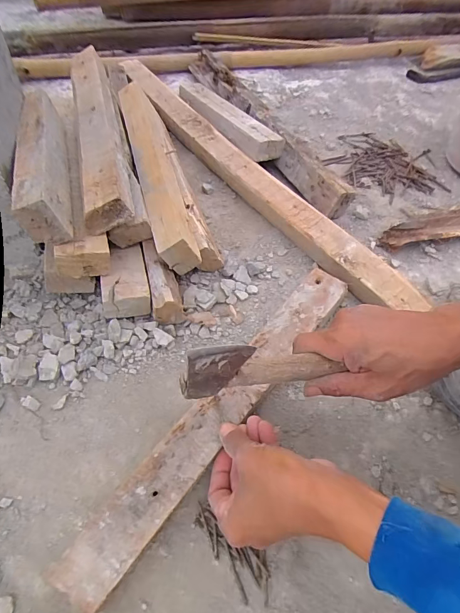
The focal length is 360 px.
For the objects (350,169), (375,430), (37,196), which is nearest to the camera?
(37,196)

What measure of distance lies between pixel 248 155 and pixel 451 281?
384mm

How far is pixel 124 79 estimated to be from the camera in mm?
731

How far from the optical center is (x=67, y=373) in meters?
0.41

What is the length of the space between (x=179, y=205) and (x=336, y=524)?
39.4 centimetres

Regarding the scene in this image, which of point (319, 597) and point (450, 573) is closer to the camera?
point (450, 573)

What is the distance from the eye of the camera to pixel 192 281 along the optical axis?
0.51 metres

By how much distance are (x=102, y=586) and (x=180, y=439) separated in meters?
0.13

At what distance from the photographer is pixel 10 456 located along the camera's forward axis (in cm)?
37.2

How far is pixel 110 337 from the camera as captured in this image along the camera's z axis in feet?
1.42

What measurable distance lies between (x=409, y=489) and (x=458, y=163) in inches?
23.62

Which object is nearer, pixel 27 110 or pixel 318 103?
pixel 27 110

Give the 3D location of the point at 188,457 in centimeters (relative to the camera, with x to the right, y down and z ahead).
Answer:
(-4.0, 14.5, 34.8)

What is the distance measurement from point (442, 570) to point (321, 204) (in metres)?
0.50

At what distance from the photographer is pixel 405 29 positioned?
3.336ft

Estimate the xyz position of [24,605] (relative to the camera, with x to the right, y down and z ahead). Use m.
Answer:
(-0.172, 0.250, 0.304)

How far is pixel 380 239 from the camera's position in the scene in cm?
57.3

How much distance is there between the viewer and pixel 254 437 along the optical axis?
354 millimetres

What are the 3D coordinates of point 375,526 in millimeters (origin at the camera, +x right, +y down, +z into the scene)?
(92, 139, 229)

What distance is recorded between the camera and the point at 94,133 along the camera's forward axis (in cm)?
48.4

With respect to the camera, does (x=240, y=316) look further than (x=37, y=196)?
Yes

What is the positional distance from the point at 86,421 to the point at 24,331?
0.460ft

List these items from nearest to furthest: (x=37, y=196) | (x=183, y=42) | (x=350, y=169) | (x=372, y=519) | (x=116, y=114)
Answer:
(x=372, y=519) < (x=37, y=196) < (x=116, y=114) < (x=350, y=169) < (x=183, y=42)
